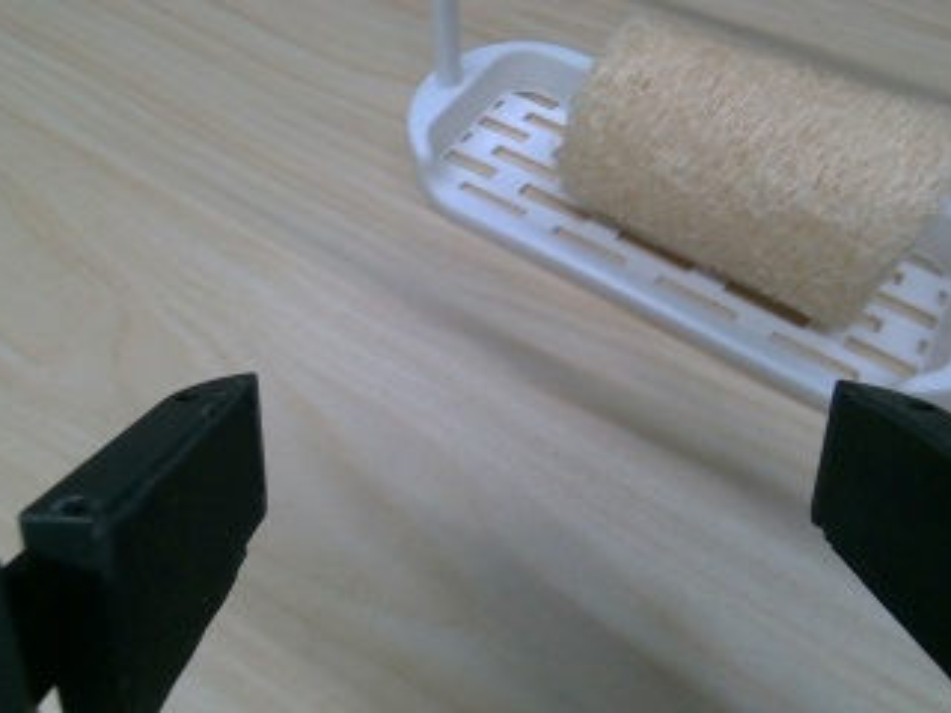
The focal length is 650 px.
Q1. What's the end-to-end length of the tan loofah roll?
A1. 7.5 centimeters.

Q2. Which is the more faraway one, the white slotted tray or the tan loofah roll?
A2. The white slotted tray.

